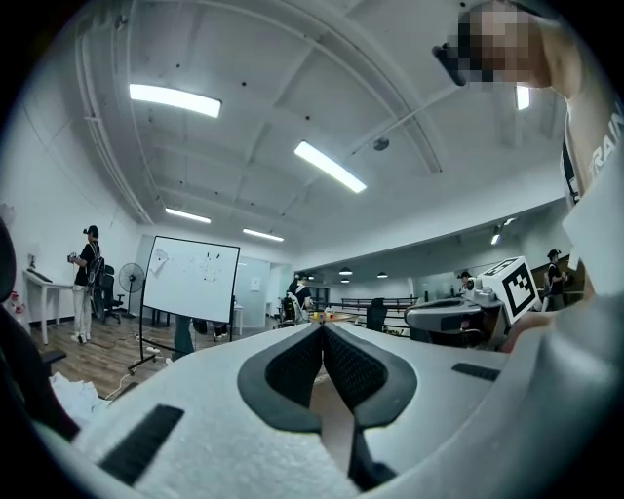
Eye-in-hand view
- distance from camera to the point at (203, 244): 1.5 m
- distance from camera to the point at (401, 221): 2.7 m
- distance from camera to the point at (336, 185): 3.3 m
